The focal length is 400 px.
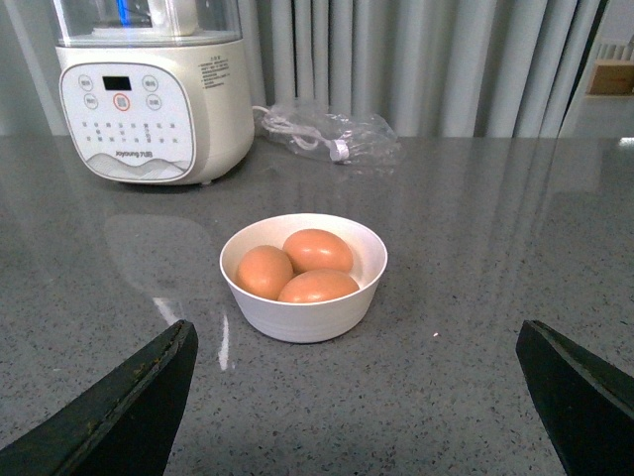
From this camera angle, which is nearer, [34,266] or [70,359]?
[70,359]

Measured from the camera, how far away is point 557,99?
0.66 m

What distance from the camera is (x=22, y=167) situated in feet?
1.90

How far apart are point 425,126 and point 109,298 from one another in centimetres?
59.8

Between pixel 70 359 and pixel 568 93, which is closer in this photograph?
pixel 70 359

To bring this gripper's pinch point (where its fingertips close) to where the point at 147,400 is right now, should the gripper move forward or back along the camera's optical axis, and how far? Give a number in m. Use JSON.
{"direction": "back", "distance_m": 0.024}

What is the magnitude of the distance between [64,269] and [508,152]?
0.61m

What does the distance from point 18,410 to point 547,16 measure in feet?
2.55

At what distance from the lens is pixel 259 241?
0.31 m

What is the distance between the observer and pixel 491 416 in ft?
0.71

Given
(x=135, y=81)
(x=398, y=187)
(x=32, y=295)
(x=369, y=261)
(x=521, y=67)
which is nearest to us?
(x=369, y=261)

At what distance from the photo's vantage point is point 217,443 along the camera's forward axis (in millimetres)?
205

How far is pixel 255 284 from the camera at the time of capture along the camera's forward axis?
0.867 feet

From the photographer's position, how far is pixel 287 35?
0.62 meters

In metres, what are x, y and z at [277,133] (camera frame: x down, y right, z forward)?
(-0.181, -0.066, 0.650)

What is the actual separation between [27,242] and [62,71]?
0.18 meters

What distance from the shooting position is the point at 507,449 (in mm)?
200

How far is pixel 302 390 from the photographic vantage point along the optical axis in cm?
23.3

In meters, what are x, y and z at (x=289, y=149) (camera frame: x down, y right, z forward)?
(-0.149, -0.045, 0.625)

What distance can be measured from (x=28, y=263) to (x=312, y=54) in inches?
19.54

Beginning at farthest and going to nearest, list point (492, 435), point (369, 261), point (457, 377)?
point (369, 261), point (457, 377), point (492, 435)

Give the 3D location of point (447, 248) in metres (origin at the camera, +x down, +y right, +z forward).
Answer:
(0.005, 0.121, 0.369)

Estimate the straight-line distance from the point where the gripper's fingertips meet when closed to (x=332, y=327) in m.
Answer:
0.15

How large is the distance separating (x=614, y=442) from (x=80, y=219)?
1.564ft

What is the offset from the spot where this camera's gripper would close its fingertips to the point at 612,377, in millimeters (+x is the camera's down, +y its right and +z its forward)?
(4, 50, -24)

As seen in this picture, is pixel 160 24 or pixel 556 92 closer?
pixel 160 24

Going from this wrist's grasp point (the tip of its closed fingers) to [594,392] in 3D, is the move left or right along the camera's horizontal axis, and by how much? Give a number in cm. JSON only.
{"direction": "right", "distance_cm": 4.6}
